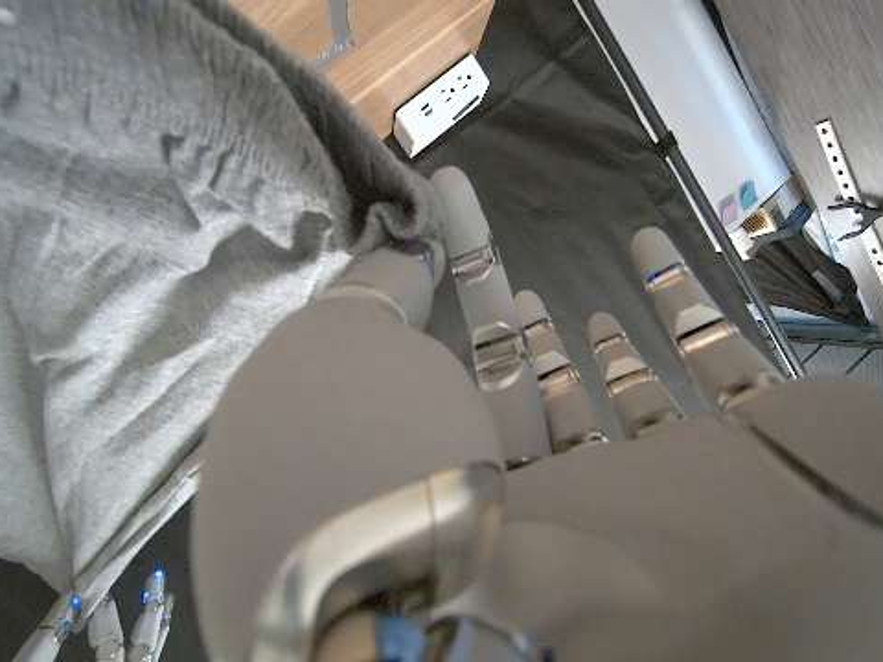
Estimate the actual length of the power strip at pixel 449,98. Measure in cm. About 15.2 centimeters
